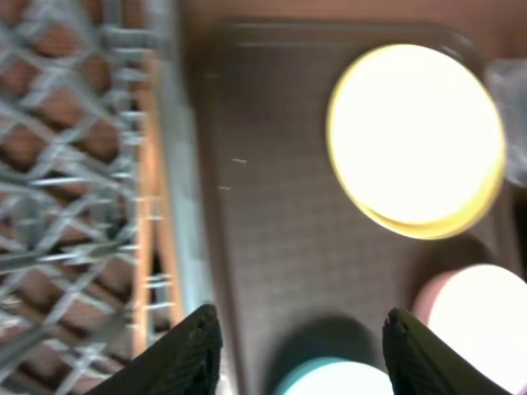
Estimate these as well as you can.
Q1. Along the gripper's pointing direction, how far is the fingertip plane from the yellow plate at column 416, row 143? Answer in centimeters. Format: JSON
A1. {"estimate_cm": 27}

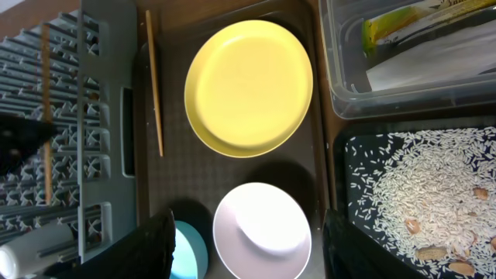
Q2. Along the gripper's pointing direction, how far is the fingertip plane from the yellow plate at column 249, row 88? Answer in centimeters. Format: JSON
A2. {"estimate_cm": 28}

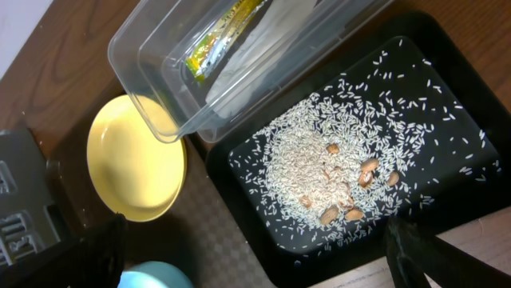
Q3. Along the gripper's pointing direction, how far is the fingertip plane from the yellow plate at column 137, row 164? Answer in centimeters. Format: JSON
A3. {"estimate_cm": 27}

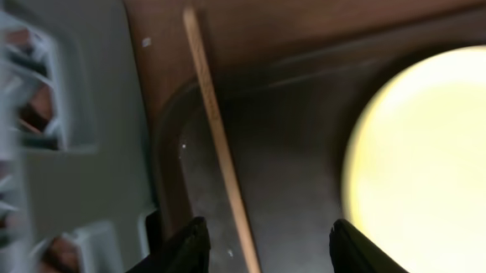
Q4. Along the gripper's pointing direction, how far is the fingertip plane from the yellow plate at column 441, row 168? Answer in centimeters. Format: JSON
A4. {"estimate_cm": 8}

